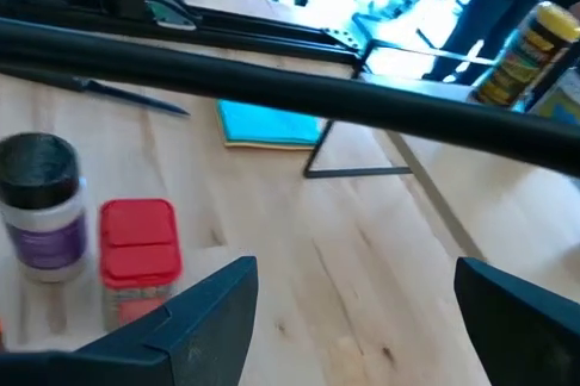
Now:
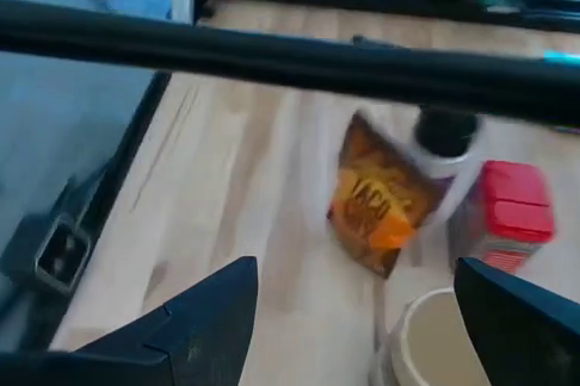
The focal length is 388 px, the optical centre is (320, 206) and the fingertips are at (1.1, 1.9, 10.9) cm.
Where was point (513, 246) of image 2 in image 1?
[140, 293]
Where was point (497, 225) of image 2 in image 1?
[113, 278]
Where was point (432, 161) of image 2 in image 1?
[30, 214]
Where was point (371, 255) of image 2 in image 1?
out of view
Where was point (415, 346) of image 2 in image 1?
out of view
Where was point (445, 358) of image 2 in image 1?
out of view
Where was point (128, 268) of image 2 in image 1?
out of view
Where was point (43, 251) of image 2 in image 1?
out of view
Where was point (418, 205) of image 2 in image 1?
out of view
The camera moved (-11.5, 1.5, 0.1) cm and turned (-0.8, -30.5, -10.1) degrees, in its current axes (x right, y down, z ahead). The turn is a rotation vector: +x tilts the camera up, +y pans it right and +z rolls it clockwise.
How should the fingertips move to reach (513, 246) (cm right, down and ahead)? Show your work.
Same point in image 1: (140, 293)
Lens distortion: small
With the camera's turn undone = (140, 293) rotated by (0.8, 30.5, 10.1) degrees = (347, 267)
Shift in x = 347 − 513 = -166 px
Pixels from centre = 347 − 320 = 27 px
Depth = (focal length × move right − pixels from centre × move ahead) / shift = (388 × (-11.5) − 27 × 0.1) / (-166) = (-4462 − 2.7) / (-166) = -4464.7 / (-166) = 26.9 cm
Right of the camera = (x − centre x) × depth / focal length = (513 − 320) × 26.9 / 388 = 13.4 cm
Down from the camera = (y − centre y) × depth / focal length = (246 − 206) × 26.9 / 388 = 2.8 cm
From the fingertips = (right, down, depth) − fingertips = (13.4, 2.8, 26.9) − (1.1, 1.9, 10.9) = (12.3, 0.9, 16.0) cm
Between the fingers? no
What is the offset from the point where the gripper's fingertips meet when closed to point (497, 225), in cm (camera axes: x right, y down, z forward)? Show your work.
Same point in image 1: (113, 278)
Lens distortion: small
With the camera's turn undone = (113, 278) rotated by (0.8, 30.5, 10.1) degrees = (328, 248)
Shift in x = 328 − 497 = -169 px
Pixels from centre = 328 − 320 = 8 px
Depth = (focal length × move right − pixels from centre × move ahead) / shift = (388 × (-11.5) − 8 × 0.1) / (-169) = (-4462 − 0.8) / (-169) = -4462.8 / (-169) = 26.4 cm
Right of the camera = (x − centre x) × depth / focal length = (497 − 320) × 26.4 / 388 = 12.0 cm
Down from the camera = (y − centre y) × depth / focal length = (225 − 206) × 26.4 / 388 = 1.3 cm
From the fingertips = (right, down, depth) − fingertips = (12.0, 1.3, 26.4) − (1.1, 1.9, 10.9) = (10.9, -0.6, 15.5) cm
Between the fingers? no
